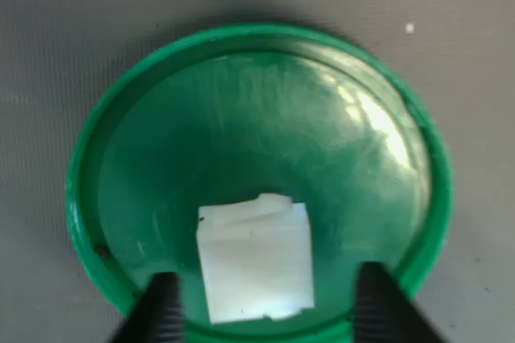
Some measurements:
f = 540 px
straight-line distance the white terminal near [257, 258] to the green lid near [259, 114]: 3.3 cm
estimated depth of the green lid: 12.1 cm
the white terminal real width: 2.6 cm
